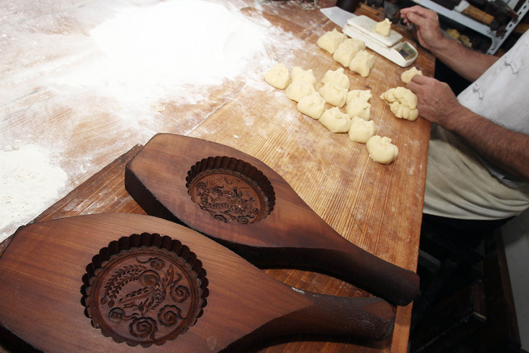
Question: Measure the straight-line distance from the weighing scale seen at (381, 41) to the dough ball seen at (401, 103). I need it in centimetres.
Answer: Approximately 25.9 centimeters.

Question: How long is the dough ball seen at (401, 103) physically (centimetres)?
Answer: I'd say 8.6 centimeters.

Question: Figure out whether the weighing scale or the dough ball seen at (401, 103) is nearer the camera.
Answer: The dough ball is closest.

